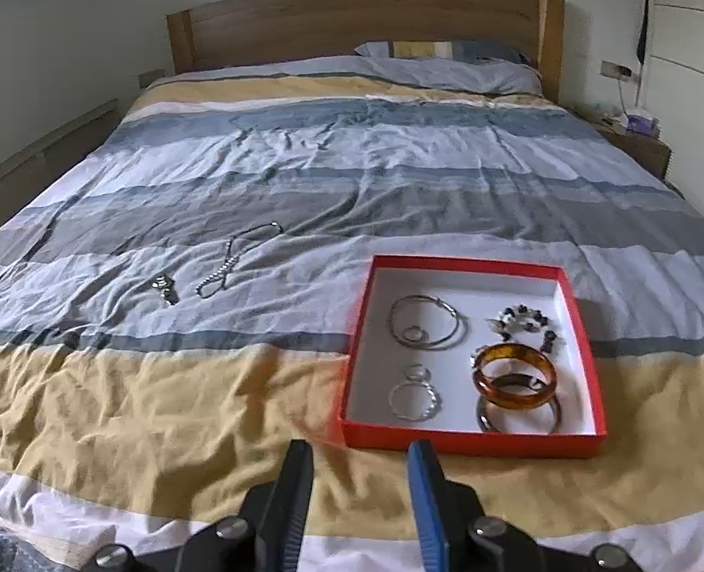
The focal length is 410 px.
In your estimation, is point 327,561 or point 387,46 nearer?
point 327,561

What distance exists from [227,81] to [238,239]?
1.231 meters

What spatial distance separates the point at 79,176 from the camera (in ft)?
3.074

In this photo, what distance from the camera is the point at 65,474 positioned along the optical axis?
0.261 m

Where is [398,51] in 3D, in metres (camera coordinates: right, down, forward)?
(0.191, -1.038, 1.565)

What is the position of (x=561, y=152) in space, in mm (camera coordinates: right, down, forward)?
(481, -329, 829)

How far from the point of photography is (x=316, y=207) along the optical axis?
1.992 ft

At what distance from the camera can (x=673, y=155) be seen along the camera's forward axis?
1361mm

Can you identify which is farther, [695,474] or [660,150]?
[660,150]

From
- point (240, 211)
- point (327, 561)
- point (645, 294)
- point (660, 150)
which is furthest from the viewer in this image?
point (660, 150)

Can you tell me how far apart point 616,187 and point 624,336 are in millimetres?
457

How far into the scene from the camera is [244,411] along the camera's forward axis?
0.307 m

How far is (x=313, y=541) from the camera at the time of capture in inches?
9.13

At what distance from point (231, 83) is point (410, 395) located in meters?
1.512

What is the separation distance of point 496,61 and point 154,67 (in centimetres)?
168.8

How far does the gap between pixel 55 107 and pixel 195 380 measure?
77.00 inches

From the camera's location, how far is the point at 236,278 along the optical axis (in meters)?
0.473

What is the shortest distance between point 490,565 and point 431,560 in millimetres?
13

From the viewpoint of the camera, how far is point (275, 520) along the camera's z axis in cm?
7.6

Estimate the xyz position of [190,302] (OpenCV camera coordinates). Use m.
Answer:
(-0.186, 0.015, 0.443)

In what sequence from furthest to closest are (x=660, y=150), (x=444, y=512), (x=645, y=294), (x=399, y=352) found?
(x=660, y=150) > (x=645, y=294) > (x=399, y=352) > (x=444, y=512)

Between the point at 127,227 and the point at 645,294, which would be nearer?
the point at 645,294

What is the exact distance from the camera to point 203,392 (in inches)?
13.20
